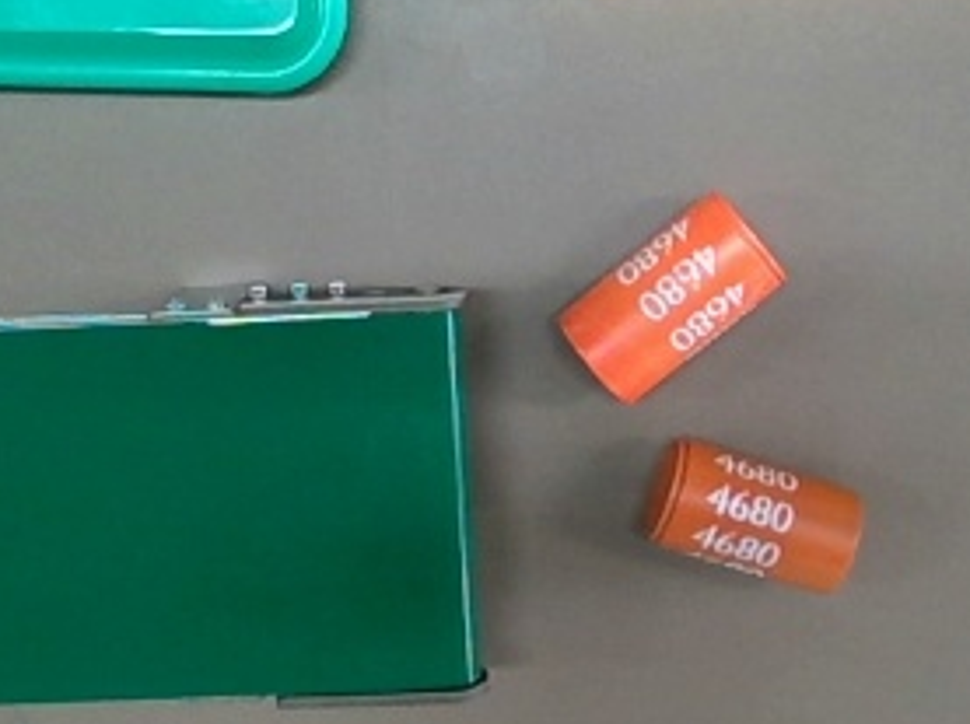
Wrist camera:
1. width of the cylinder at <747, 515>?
4.5 cm
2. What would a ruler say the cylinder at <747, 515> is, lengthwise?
8.6 cm
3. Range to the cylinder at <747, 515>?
54.3 cm
